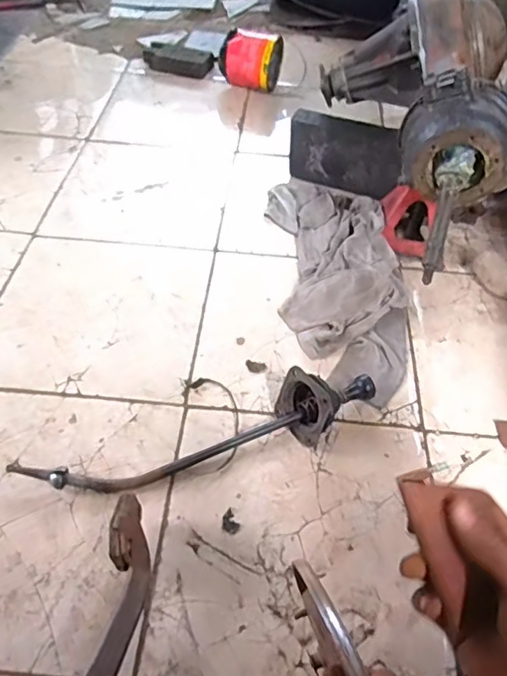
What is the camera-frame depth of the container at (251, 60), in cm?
158.1
